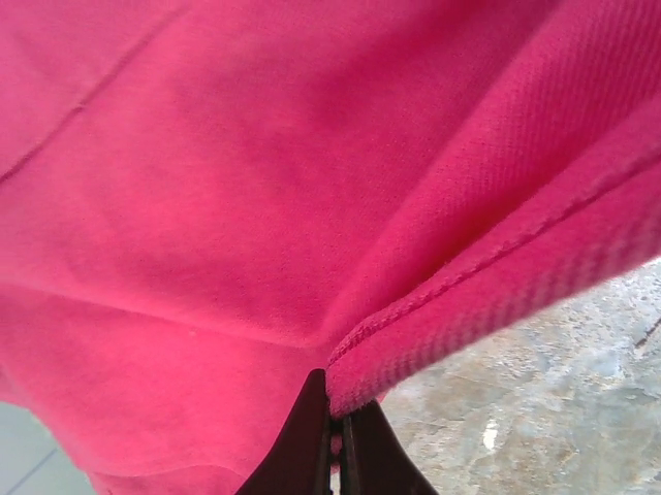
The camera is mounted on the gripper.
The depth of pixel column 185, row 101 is 14.5 centimetres.
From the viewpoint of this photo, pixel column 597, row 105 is 10.6 centimetres away.
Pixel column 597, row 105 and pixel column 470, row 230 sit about 4.6 centimetres from each other.
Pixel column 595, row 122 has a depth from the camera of 10.8 centimetres.
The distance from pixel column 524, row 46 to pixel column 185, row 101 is 11.1 centimetres.
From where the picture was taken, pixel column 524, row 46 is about 11.0 centimetres away.
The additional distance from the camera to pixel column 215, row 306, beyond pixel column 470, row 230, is 4.8 centimetres.
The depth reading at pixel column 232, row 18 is 12.9 centimetres.
